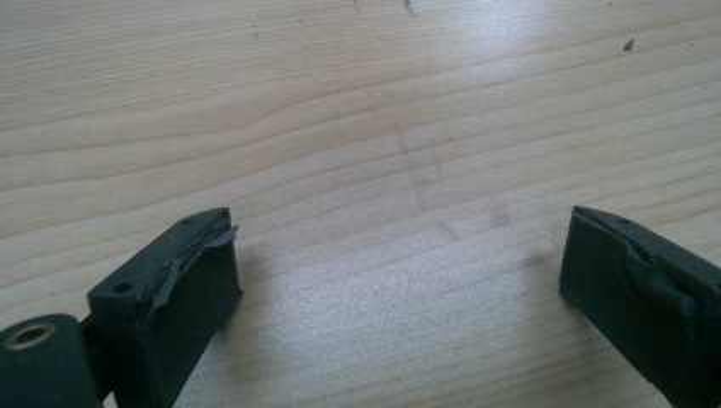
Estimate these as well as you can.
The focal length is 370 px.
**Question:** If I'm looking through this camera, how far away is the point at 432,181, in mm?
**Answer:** Around 116 mm.

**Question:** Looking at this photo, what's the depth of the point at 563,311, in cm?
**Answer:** Around 9.9 cm.

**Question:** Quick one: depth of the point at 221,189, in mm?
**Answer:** Around 115 mm.

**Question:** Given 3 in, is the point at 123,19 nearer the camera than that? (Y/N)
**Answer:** N.

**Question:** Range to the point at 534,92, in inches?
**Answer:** Around 5.2 in.

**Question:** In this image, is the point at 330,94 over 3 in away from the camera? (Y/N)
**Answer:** Y.

